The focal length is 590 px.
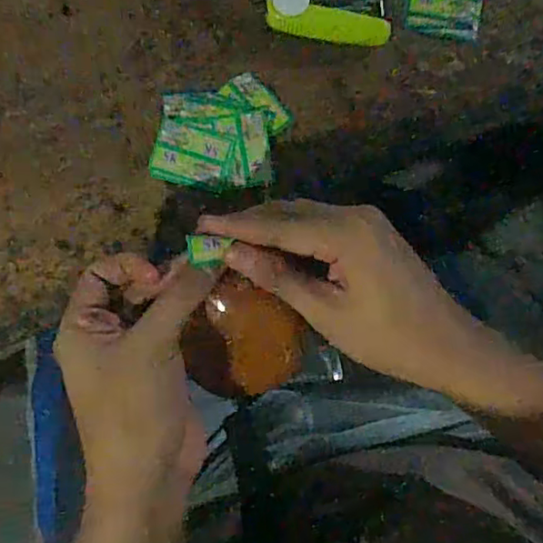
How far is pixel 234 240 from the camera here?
1.055 feet

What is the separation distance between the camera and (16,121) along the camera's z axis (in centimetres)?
41.1

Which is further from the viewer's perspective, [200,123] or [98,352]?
[200,123]

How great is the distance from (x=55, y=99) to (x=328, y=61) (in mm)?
194

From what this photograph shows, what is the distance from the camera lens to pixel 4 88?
0.413 metres

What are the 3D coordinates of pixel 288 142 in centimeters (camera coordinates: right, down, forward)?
(1.2, -9.0, 41.2)

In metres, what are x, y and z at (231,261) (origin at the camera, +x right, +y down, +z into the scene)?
(-0.021, -0.005, 0.319)

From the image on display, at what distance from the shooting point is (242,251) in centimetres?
32.0

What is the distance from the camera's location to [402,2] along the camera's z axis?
0.419 meters

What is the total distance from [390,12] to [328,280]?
0.722 feet

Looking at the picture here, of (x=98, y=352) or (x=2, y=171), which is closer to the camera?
(x=98, y=352)

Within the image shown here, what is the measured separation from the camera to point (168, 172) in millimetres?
407

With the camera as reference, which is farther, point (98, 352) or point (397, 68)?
point (397, 68)

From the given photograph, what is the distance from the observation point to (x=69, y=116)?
41.4cm

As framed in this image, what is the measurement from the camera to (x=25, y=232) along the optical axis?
1.325 feet

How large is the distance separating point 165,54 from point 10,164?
0.132m

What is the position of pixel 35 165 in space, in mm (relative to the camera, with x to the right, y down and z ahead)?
(-162, -73, 409)

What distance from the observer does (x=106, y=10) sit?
16.51 inches

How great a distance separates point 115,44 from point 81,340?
0.225 metres

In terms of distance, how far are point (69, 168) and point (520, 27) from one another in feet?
1.101

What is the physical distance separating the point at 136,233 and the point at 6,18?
7.07 inches
